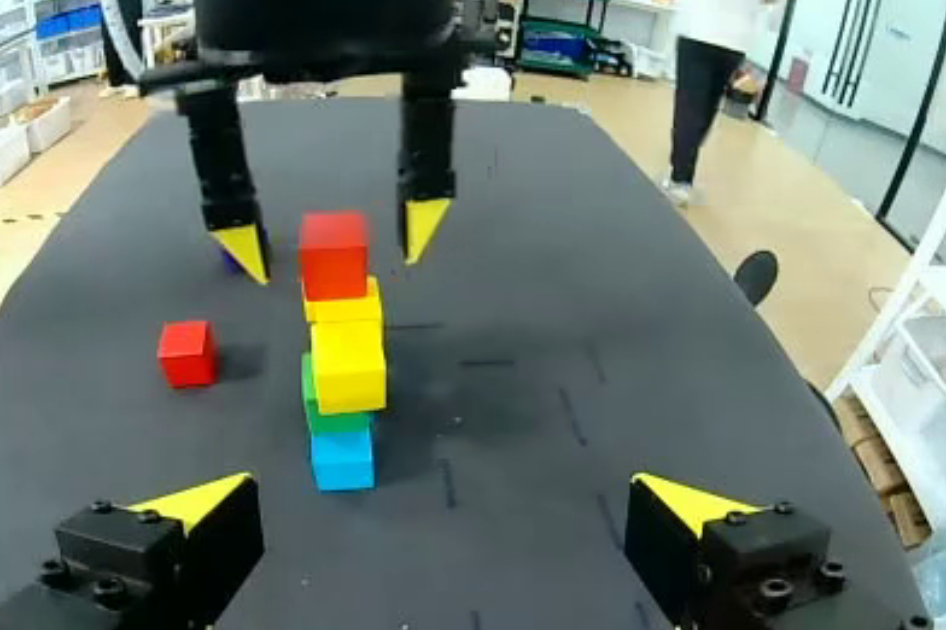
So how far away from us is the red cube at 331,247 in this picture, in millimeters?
217 mm
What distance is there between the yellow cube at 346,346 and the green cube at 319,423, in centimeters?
5.0 cm
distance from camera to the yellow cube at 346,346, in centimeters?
21.6 cm
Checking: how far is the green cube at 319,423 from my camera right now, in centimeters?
23.9 cm
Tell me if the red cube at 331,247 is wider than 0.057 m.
no
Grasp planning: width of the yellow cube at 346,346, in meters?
0.029 m
